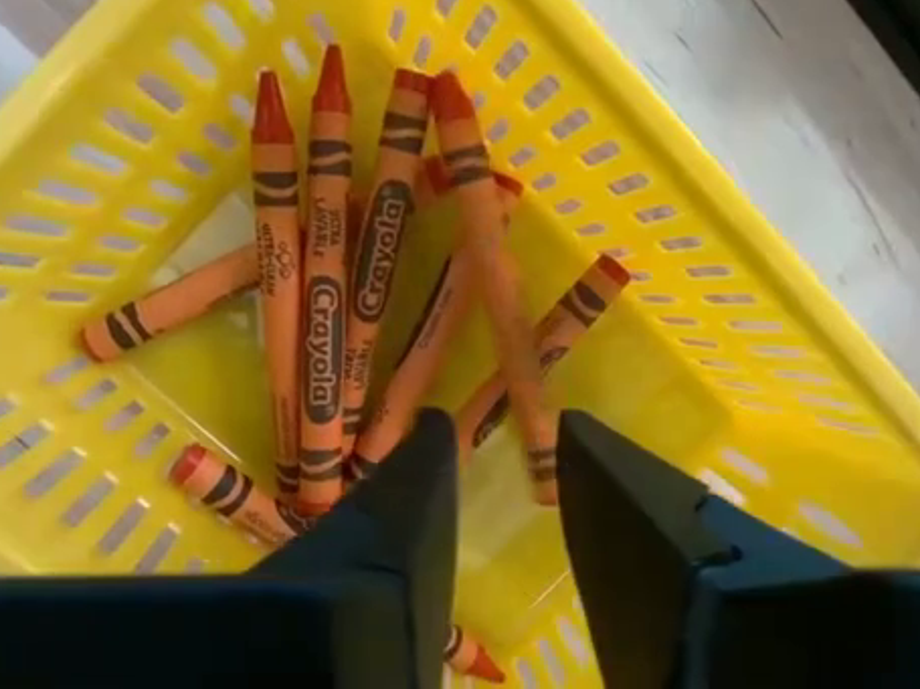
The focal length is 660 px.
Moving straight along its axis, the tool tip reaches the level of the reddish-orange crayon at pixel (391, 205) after 3.2 cm.
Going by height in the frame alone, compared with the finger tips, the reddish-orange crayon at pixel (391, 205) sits higher.
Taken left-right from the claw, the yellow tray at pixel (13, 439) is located 8.2 cm to the left.
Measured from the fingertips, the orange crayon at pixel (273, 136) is 7.0 cm away.
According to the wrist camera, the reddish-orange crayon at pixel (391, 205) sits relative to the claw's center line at 3.3 cm up.
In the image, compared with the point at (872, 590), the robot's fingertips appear higher.
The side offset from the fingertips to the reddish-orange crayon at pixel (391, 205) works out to 2.3 cm to the left.
